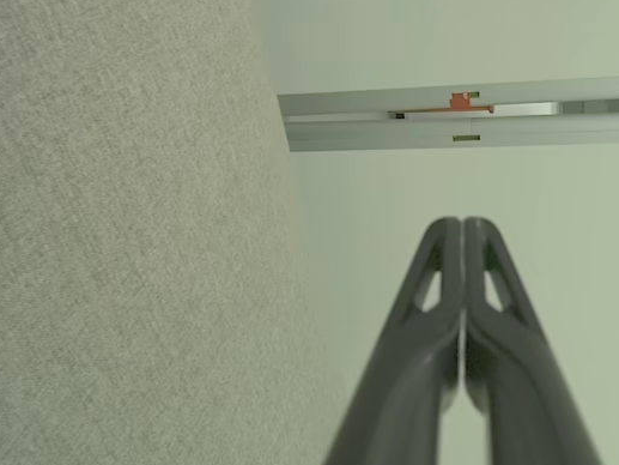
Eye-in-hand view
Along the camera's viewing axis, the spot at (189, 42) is 29.8 cm out.
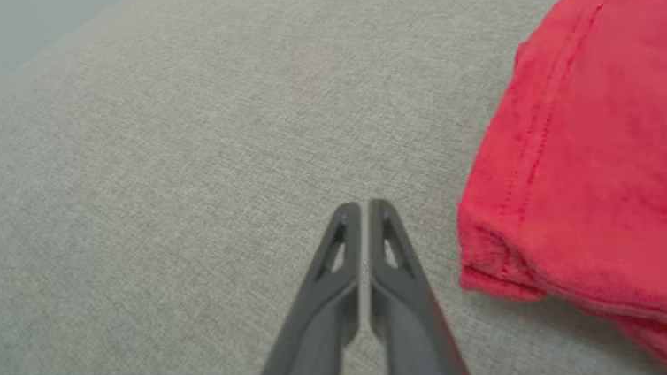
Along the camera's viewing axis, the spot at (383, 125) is 21.9 cm out.
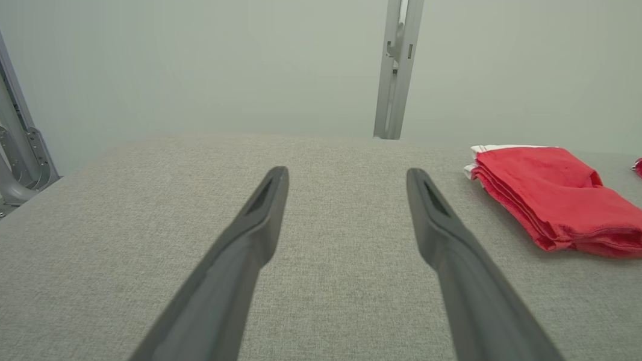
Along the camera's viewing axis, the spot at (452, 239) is 7.7 cm out.
